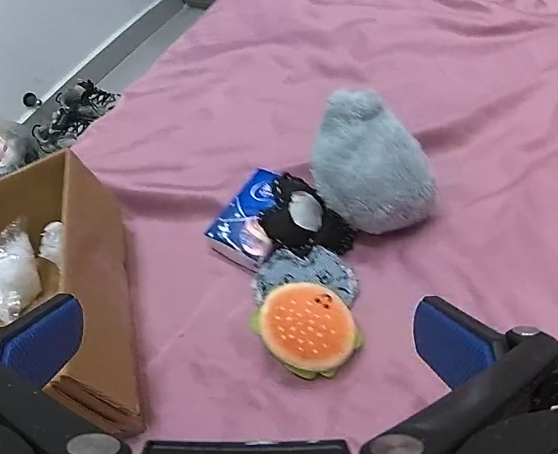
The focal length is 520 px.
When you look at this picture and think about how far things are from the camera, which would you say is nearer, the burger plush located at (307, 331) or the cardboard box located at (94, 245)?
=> burger plush
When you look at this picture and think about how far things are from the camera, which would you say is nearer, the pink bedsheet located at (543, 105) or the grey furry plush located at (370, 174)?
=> grey furry plush
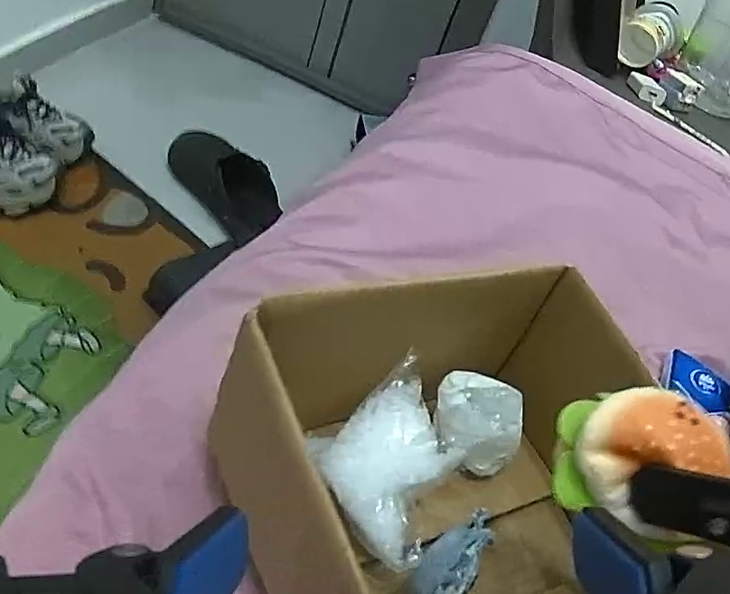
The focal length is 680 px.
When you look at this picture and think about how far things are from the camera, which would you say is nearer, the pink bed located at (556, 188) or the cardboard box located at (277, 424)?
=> cardboard box
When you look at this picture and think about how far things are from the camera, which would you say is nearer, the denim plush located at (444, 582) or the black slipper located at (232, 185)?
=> denim plush
